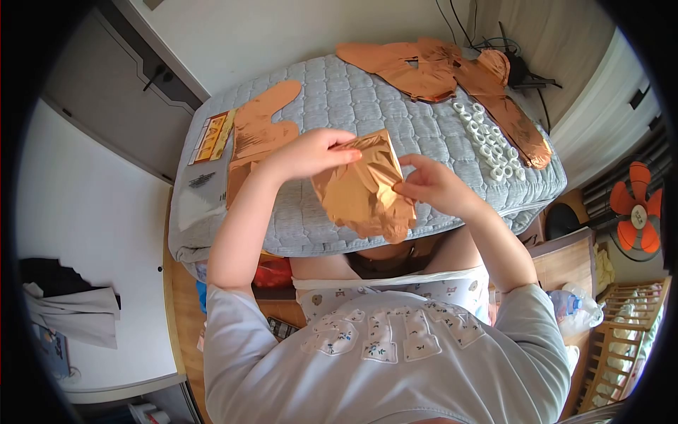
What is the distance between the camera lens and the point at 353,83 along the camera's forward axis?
0.510m

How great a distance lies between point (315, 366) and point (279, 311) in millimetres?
558

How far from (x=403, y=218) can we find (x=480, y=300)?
1.643ft

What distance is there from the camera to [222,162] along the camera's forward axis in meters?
0.509

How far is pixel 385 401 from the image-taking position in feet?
0.529

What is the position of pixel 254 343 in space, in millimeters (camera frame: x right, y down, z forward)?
(-123, 164, 236)

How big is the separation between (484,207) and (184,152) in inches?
32.76

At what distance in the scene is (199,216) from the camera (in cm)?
46.9

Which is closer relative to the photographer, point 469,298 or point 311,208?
point 311,208

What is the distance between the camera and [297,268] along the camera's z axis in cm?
61.3

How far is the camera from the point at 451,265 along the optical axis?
1.769 ft

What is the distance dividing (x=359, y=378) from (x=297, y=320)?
56.9cm

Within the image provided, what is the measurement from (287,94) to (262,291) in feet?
2.259

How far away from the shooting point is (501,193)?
1.248 feet

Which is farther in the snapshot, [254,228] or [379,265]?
[379,265]

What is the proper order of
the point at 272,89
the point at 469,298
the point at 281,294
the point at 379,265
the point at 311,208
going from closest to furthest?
the point at 311,208 → the point at 469,298 → the point at 272,89 → the point at 281,294 → the point at 379,265

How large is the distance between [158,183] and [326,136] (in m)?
2.158

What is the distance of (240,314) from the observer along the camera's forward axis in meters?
0.261

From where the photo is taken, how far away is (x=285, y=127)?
1.638 feet

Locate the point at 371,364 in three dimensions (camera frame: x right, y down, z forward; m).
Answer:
(0.030, 0.174, 0.218)

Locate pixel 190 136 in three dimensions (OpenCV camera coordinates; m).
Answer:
(-0.554, -0.298, 0.573)

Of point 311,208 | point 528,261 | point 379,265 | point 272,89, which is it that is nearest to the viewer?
point 528,261

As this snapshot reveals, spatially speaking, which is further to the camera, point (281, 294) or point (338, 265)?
point (281, 294)
